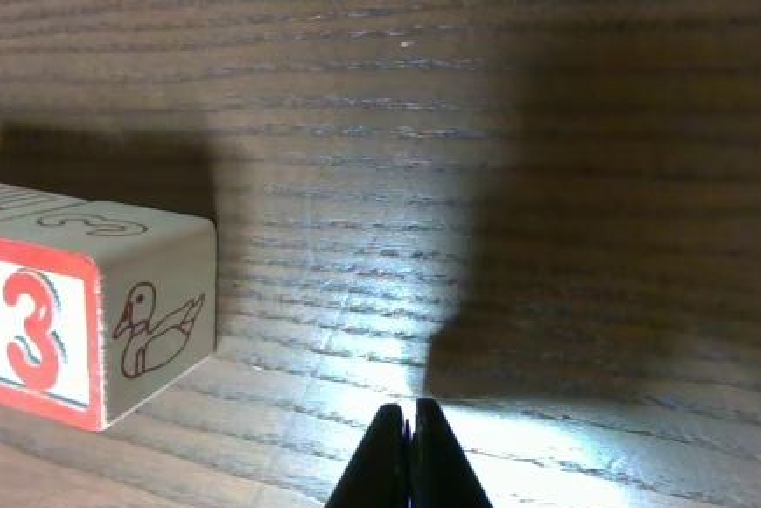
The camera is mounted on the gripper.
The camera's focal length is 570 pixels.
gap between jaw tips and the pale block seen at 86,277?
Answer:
5.6 cm
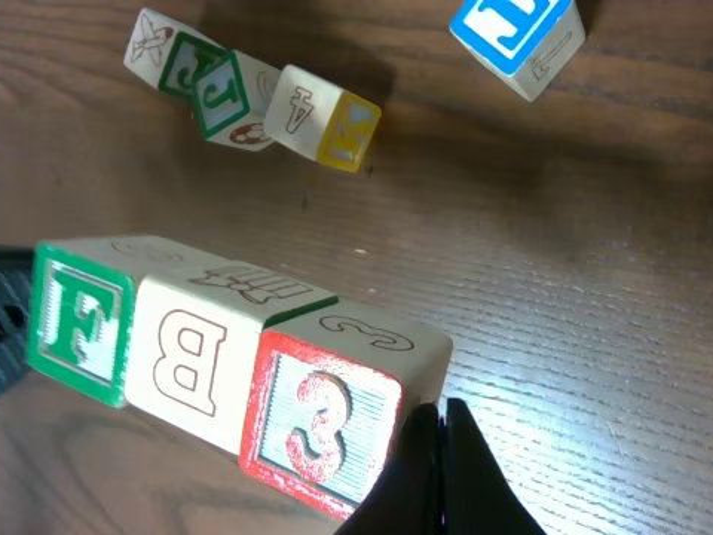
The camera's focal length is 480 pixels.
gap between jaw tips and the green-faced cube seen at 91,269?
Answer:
8.4 cm
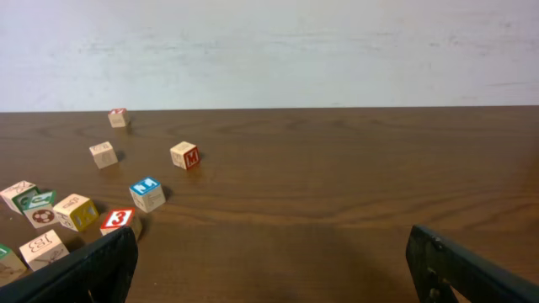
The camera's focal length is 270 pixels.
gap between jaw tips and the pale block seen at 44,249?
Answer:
28.4 cm
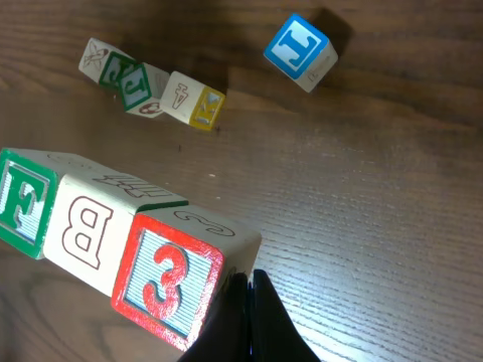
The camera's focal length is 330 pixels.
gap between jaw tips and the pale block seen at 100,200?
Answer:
5.0 cm
